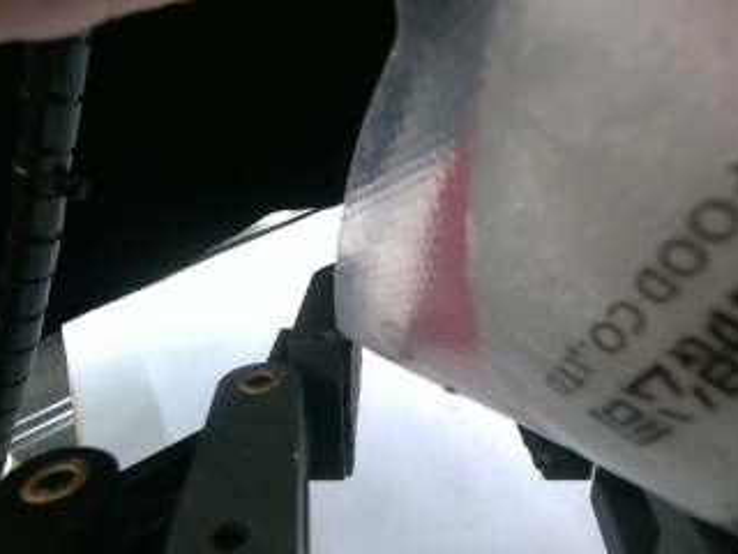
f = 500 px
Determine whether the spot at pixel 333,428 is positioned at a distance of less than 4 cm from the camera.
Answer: no
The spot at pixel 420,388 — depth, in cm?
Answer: approximately 24.3 cm
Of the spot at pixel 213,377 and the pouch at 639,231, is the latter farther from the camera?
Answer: no
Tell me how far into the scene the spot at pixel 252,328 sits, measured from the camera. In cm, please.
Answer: approximately 28.8 cm
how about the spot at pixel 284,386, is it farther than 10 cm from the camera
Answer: no
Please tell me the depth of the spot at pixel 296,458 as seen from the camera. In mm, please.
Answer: approximately 63 mm
